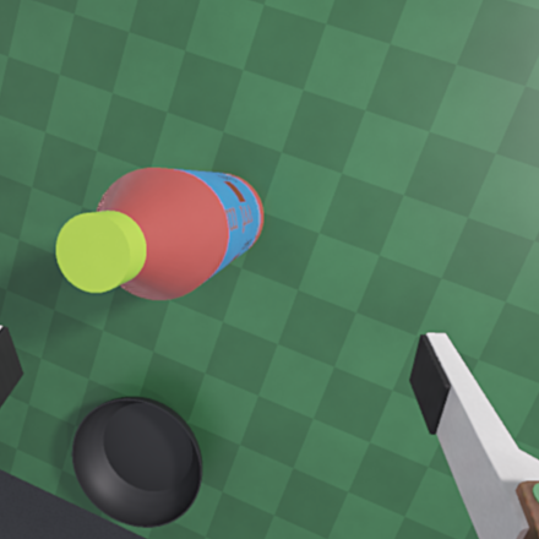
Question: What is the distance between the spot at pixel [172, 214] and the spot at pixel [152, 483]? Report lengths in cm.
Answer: 29.7

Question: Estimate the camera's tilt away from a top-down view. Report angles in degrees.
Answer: 15

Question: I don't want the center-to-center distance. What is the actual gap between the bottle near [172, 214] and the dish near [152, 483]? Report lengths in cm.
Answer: 12.4

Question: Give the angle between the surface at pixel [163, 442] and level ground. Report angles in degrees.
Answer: 0

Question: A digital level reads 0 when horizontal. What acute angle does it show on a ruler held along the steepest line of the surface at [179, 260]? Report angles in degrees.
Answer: 60

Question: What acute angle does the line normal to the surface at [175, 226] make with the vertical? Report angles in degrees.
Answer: 60

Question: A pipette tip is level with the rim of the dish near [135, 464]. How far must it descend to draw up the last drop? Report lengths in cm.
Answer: 2.2

